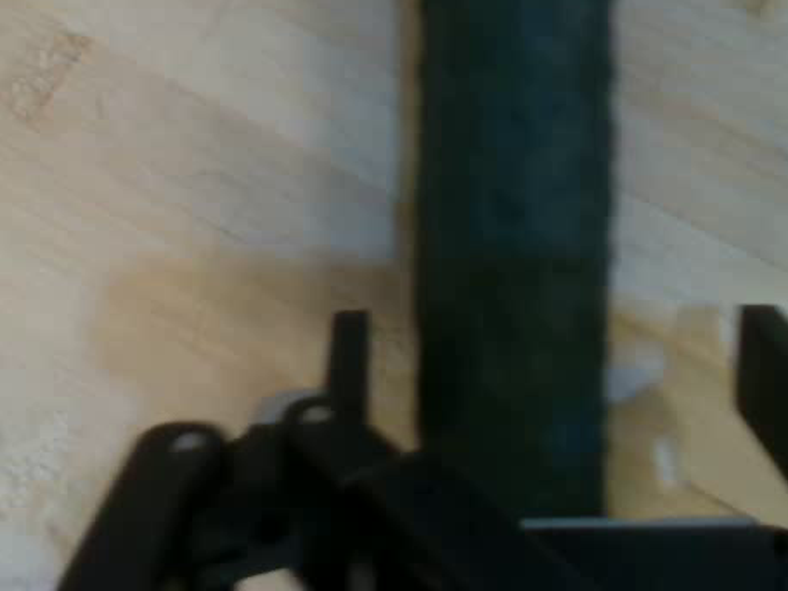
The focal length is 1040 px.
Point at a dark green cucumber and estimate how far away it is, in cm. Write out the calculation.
Position in the image: (515, 188)
Opposite edges: (422, 137), (612, 138)
Apparent span = √((612 - 422)² + (138 - 137)²) = 190 px
Physical span ≈ 4.0 cm
Depth = focal length · physical span / apparent span = 1040 · 4.0 / 190 = 21.9 cm
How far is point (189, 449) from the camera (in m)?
0.13
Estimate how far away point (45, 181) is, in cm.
23.0
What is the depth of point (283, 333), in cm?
22.3
